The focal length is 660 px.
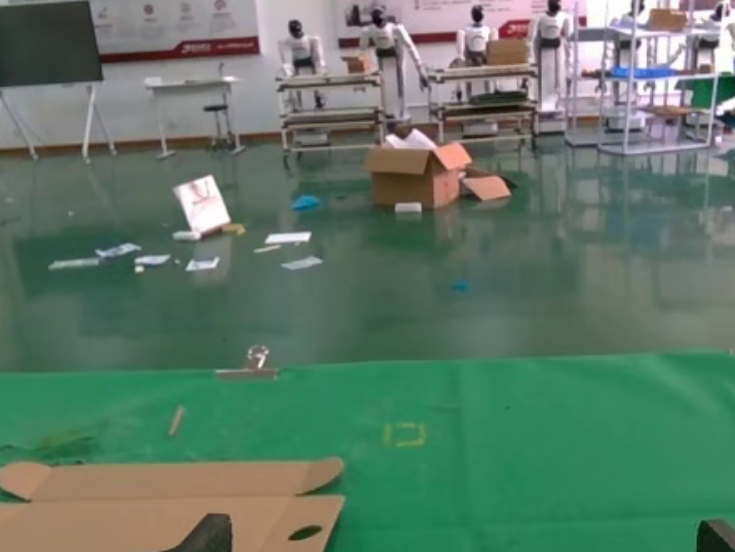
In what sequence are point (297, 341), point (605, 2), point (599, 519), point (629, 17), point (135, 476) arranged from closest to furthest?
point (599, 519), point (135, 476), point (297, 341), point (629, 17), point (605, 2)

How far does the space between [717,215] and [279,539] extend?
4.439 m

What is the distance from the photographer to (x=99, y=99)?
24.337 feet

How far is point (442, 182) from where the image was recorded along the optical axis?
4350mm

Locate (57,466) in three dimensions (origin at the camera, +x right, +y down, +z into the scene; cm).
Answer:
(-28.7, 17.7, 63.7)

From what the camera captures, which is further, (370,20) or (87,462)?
(370,20)

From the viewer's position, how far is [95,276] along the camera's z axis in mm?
3805

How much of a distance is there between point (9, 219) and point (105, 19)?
9.733 feet

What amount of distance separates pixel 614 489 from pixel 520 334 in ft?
7.390

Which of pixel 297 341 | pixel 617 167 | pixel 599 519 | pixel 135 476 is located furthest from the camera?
pixel 617 167

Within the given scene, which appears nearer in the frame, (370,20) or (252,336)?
(252,336)

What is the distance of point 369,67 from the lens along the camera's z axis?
261.22 inches

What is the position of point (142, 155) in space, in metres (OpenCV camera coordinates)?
(-2.475, -1.334, 7.416)

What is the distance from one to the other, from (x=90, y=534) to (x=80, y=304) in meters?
3.159

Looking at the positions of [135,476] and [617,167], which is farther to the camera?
[617,167]

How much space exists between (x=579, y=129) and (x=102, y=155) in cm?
536.8

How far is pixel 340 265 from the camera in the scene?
370.0 cm

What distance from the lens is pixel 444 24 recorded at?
6999mm

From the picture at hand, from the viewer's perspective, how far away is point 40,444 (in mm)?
675

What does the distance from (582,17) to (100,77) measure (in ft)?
17.186

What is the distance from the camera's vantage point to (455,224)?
14.128ft

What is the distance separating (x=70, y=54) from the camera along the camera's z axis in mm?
7042

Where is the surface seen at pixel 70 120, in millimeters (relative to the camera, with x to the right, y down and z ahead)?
(-3290, -1734, 7498)
